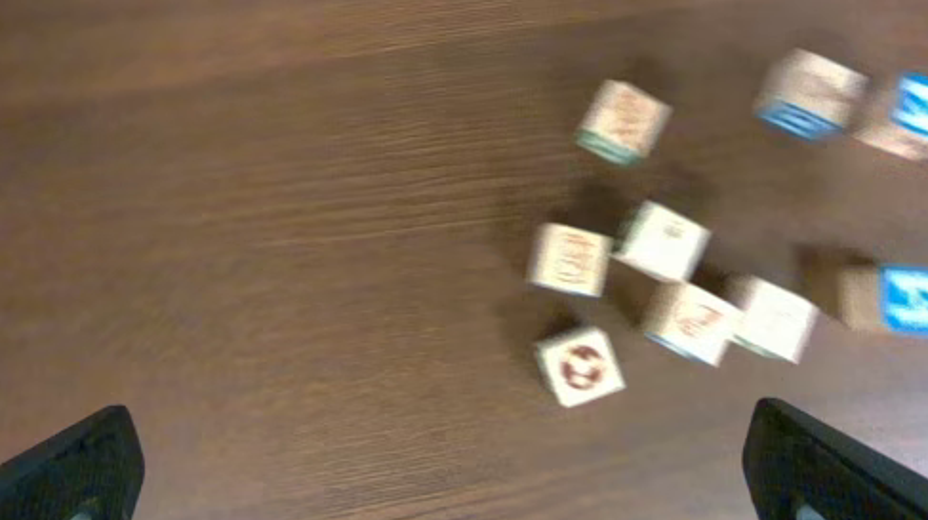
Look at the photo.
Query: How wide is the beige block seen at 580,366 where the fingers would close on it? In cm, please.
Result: 3 centimeters
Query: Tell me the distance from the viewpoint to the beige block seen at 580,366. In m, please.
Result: 0.30 meters
